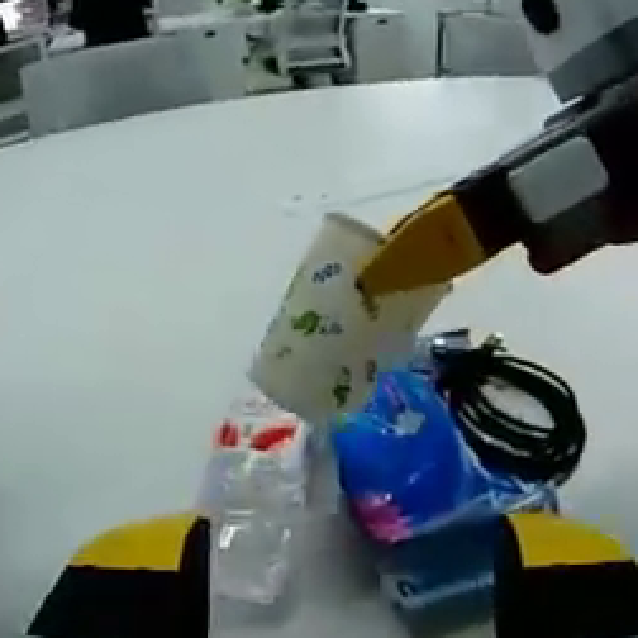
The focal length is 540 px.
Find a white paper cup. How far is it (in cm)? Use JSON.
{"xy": [320, 337], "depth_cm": 21.1}
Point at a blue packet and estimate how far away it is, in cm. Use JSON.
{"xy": [413, 467], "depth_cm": 28.7}
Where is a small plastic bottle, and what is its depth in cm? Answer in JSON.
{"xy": [259, 492], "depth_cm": 25.3}
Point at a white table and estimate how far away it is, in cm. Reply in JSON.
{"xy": [135, 229], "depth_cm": 58.7}
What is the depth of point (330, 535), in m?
0.278
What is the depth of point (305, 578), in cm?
25.3
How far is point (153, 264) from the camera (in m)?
0.520
